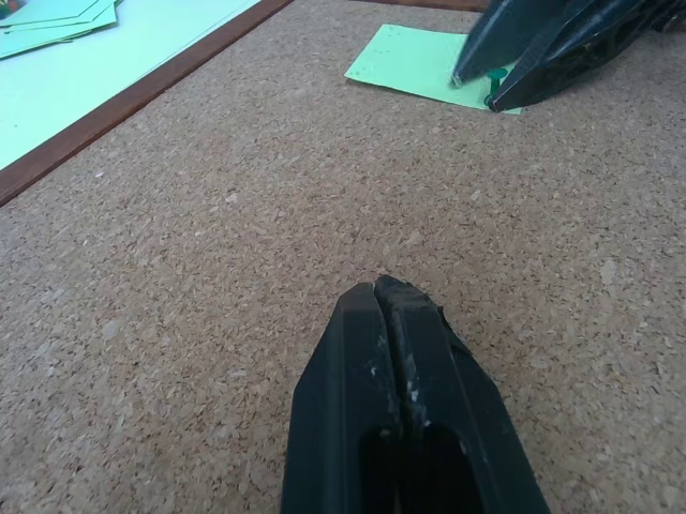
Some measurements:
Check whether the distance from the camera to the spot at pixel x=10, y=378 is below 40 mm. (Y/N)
N

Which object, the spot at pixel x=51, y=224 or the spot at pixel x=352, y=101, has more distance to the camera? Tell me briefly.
The spot at pixel x=352, y=101.

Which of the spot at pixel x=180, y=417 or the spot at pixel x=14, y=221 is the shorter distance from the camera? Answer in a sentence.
The spot at pixel x=180, y=417 is closer.

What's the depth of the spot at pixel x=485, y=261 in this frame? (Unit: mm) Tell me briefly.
112 mm.

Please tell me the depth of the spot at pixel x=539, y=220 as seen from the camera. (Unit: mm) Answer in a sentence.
It's 119 mm away.

